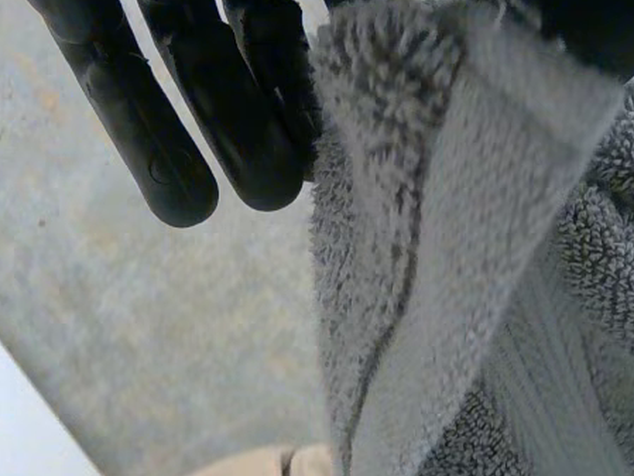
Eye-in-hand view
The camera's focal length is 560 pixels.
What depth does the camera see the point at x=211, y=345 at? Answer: 71.7 centimetres
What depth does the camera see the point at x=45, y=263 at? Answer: 69.8 centimetres
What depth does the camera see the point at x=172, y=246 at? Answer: 70.8 centimetres
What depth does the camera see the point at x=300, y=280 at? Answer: 72.0 centimetres
